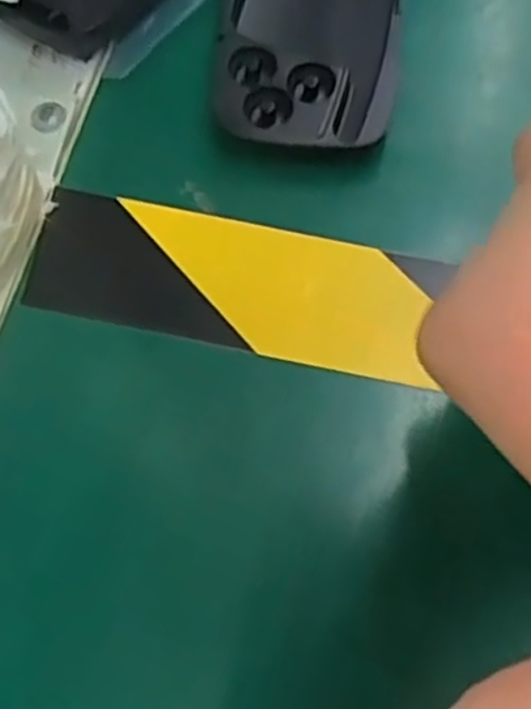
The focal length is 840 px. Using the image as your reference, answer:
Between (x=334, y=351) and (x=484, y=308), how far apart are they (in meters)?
0.126

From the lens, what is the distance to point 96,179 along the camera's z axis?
0.254 metres

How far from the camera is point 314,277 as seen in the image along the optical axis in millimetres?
238

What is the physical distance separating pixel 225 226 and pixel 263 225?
1.1 cm

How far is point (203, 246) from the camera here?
0.796 ft

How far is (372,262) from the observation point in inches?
9.36

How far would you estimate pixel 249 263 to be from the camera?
0.789 ft

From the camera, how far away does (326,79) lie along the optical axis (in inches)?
9.65

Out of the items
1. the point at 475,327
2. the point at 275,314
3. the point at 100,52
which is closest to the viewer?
the point at 475,327

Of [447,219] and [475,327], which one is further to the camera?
[447,219]

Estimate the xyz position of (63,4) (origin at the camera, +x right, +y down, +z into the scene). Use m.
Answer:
(-0.065, -0.113, 0.269)

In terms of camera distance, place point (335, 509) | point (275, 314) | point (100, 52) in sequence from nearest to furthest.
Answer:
point (275, 314), point (100, 52), point (335, 509)

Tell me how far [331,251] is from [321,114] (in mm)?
41

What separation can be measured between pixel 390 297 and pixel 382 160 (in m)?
0.046

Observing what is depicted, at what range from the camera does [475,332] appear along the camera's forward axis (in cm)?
10.3

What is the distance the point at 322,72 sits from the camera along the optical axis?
0.246m

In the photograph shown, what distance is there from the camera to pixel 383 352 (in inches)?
8.94

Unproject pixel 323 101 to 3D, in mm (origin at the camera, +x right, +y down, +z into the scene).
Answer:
(17, -75, 243)

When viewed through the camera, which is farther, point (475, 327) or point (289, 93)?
point (289, 93)

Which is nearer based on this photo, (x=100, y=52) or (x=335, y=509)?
(x=100, y=52)

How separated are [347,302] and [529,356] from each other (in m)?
0.134

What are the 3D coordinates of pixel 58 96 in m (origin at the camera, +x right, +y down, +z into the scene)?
(-0.065, -0.081, 0.264)

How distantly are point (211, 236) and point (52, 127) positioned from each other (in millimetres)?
61
